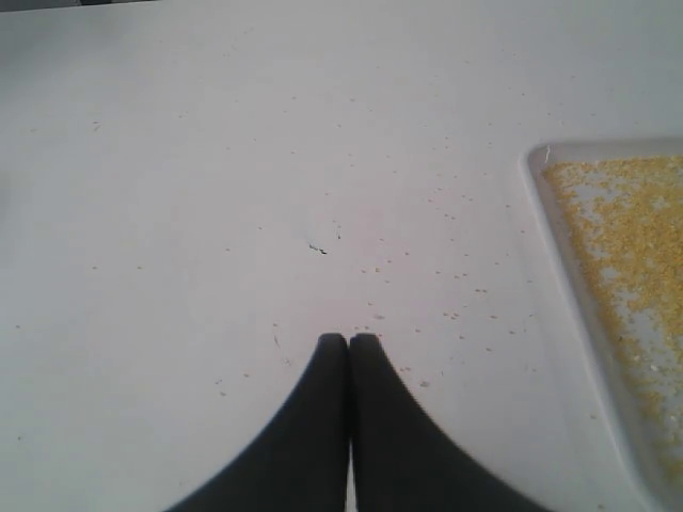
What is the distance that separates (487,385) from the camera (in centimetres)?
25.3

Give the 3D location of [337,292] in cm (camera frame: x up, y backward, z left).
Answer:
(-3.5, -30.1, 0.1)

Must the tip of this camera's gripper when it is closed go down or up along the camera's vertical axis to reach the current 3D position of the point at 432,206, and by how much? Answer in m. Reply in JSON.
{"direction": "up", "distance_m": 0.049}

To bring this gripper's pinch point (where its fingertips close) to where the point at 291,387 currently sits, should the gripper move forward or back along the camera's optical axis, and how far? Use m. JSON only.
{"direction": "forward", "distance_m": 0.140}

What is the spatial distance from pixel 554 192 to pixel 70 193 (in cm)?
34.0

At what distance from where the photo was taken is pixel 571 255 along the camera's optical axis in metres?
0.31

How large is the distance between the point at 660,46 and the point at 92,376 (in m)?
0.53

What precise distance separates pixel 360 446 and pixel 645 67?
493 millimetres

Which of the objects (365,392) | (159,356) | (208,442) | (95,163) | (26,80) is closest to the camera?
(365,392)

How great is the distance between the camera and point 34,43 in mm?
600

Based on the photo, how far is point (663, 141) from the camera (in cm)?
37.0

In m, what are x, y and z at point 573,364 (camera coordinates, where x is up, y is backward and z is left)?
(-0.064, -0.257, -0.113)

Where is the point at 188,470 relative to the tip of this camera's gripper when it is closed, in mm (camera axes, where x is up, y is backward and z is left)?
(-74, -115, 69)

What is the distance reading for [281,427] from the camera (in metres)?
0.08

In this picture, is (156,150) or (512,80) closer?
(156,150)

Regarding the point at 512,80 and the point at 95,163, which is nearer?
the point at 95,163

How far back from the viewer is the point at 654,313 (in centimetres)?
27.3

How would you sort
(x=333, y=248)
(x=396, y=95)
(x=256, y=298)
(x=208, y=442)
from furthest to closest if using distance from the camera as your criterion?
(x=396, y=95), (x=333, y=248), (x=256, y=298), (x=208, y=442)

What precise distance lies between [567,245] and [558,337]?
0.07m

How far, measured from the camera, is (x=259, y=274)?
0.32m

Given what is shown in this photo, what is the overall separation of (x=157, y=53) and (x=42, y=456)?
430 millimetres

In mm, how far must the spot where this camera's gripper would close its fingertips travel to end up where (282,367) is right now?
156

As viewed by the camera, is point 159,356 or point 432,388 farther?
point 159,356

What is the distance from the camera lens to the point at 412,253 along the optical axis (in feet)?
1.04

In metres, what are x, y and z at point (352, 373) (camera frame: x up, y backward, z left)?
(-0.026, -0.096, -0.002)

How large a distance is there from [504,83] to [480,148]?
10.2 centimetres

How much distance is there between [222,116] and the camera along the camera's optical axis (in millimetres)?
455
